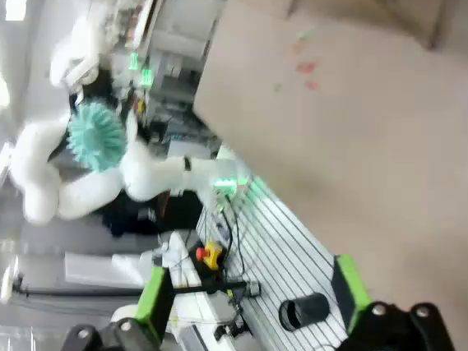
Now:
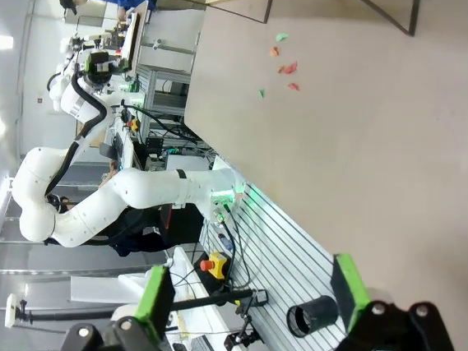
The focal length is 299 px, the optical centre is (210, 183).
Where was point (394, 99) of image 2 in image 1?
[408, 109]
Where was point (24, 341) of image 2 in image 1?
[10, 314]
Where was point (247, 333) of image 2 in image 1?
[238, 326]
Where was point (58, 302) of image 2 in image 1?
[51, 278]
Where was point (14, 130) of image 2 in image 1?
[19, 101]
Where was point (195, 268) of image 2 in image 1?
[190, 255]
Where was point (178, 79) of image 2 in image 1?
[188, 65]
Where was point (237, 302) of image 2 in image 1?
[229, 292]
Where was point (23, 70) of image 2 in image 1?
[32, 43]
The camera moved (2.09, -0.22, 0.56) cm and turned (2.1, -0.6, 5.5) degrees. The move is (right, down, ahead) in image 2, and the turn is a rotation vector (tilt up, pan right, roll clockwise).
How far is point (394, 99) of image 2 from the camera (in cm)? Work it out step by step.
Same point in image 1: (408, 109)
Lens distortion: too large to triangulate
Depth by eye ~ 36.2 cm
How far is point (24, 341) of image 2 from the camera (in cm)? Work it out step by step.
Same point in image 1: (10, 314)
Lens distortion: too large to triangulate
Depth by eye ~ 227.2 cm
